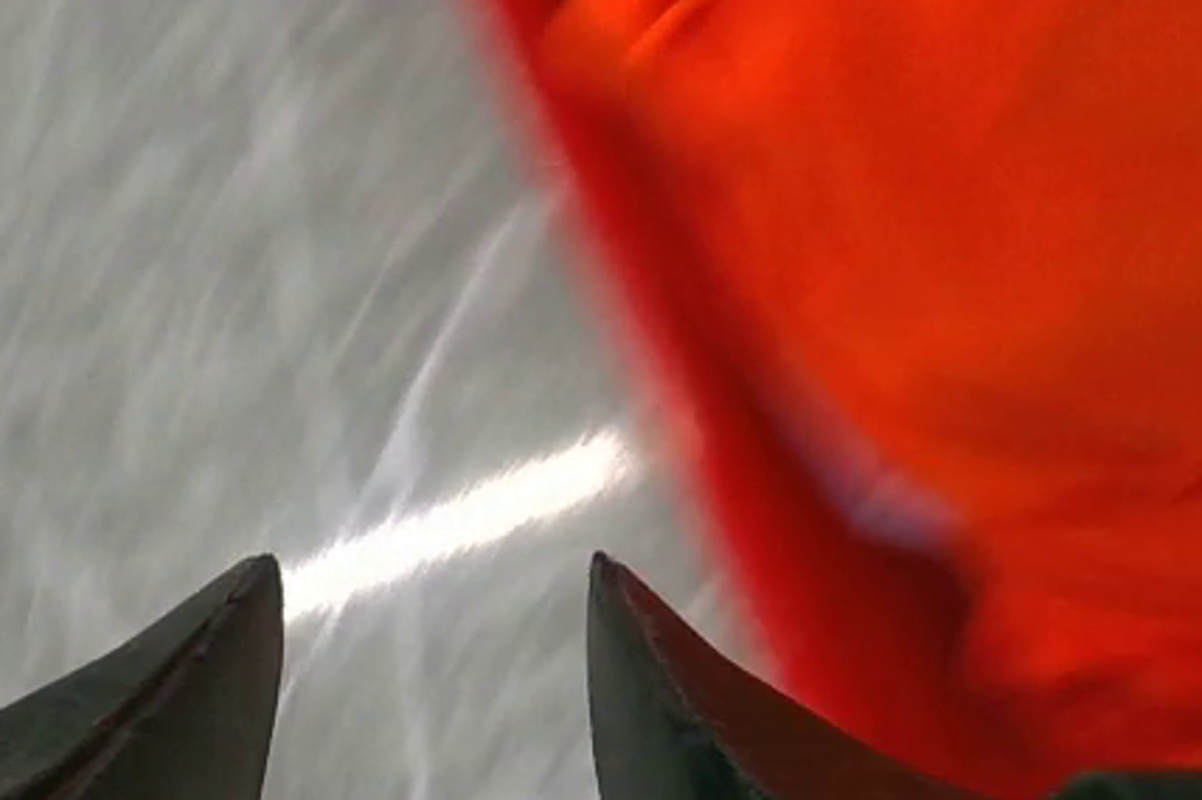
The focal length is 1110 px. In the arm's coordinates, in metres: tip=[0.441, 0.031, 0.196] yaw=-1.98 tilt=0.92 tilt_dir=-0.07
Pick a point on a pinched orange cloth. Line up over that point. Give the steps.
Pinched orange cloth: pixel (973, 57)
Where the gripper would land: (712, 499)
Offset right in the image ≈ 0.067 m
Offset up in the image ≈ 0.087 m
Image right, in the arm's axes = (cos(yaw), sin(yaw)) = (cos(-1.98), sin(-1.98)) = (-0.398, -0.917)
Image up, in the arm's axes = (-sin(yaw), cos(yaw)) = (0.917, -0.398)
Move = offset right × image right + offset up × image up = 0.067 × (-0.398, -0.917) + 0.087 × (0.917, -0.398) = (0.053, -0.096) m
Target = tip + move = (0.441, 0.031) + (0.053, -0.096) = (0.494, -0.065) m
Length of the move = √(0.053² + (-0.096)²) = 0.110 m
Lined up before the move (within 0.02 m)? 0.110 ≥ 0.02, so no
